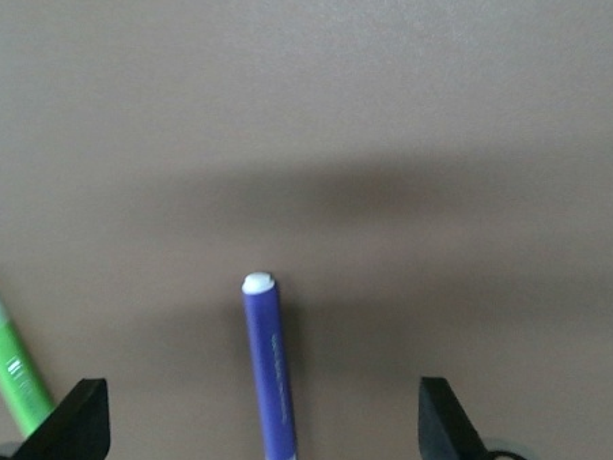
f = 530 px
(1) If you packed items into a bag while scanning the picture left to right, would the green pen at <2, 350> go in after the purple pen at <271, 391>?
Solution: No
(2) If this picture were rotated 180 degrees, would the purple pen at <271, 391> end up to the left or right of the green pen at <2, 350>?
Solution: Left
